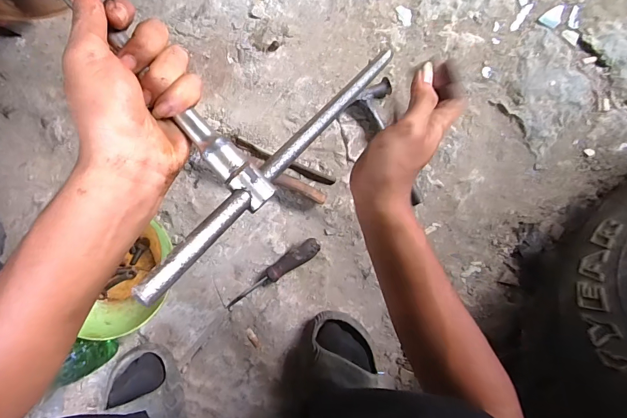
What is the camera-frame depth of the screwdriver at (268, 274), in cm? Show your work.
Edge pixels: (226, 306), (320, 246)
True size across the line of sight ≈ 18.1 cm
Size in the image = √((320 - 226)² + (306 - 246)²) = 112 px
Focal length ≈ 370 px
Distance = focal length × true size / size in the image = 370 × 18.1 / 112 = 59.8 cm
